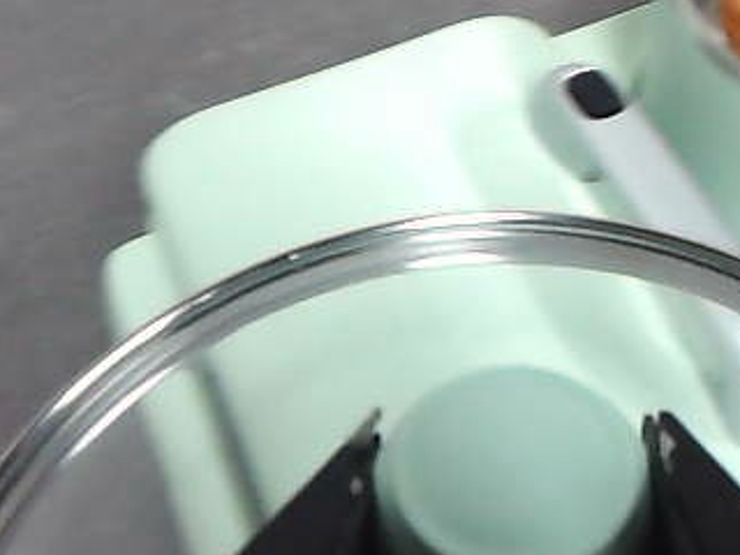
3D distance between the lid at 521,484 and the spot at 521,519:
0.4 cm
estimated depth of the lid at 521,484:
10.6 cm
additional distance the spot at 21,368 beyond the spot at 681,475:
34.6 cm
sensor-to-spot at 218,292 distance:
18.0 cm
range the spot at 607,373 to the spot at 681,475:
10.7 cm
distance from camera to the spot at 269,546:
9.5 cm
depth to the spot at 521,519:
10.3 cm
